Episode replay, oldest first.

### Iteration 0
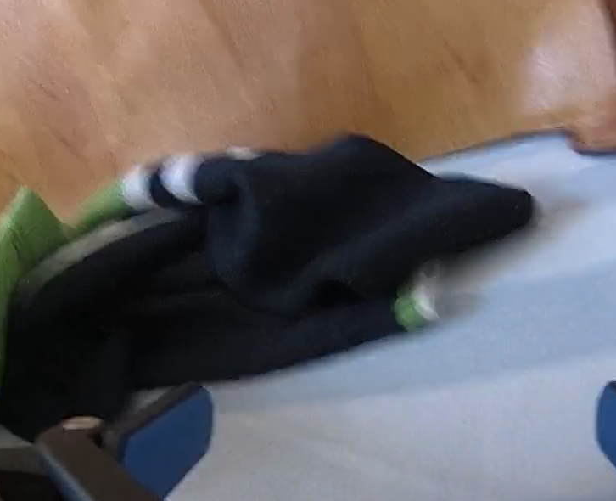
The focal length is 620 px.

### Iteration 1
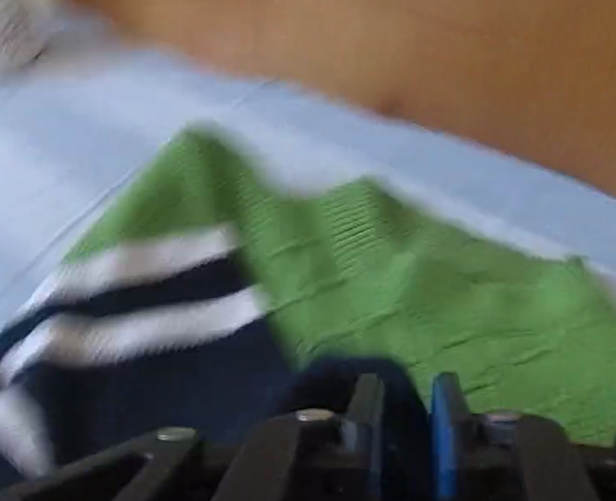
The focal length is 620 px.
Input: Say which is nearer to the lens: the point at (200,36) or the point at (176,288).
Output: point at (176,288)
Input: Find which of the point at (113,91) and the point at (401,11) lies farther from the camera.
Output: point at (113,91)
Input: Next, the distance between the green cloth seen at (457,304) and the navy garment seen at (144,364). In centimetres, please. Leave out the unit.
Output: 12.6
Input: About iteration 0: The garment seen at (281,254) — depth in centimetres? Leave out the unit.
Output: 28.5
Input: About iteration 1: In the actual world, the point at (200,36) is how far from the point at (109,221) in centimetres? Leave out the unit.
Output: 22.8
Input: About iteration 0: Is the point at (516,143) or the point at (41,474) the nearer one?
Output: point at (41,474)
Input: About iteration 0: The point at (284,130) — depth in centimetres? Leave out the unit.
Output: 52.6
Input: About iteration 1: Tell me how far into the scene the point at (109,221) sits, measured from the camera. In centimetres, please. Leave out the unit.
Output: 31.1
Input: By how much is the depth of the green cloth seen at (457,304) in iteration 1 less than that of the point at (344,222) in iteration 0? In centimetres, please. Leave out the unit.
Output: 4.2
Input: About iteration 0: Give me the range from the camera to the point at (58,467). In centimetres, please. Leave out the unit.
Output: 7.6
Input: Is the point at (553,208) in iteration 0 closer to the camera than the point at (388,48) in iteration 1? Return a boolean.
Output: True
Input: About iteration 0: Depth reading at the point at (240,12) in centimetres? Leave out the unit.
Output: 49.3
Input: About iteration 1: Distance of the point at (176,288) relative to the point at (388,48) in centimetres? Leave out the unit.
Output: 19.9
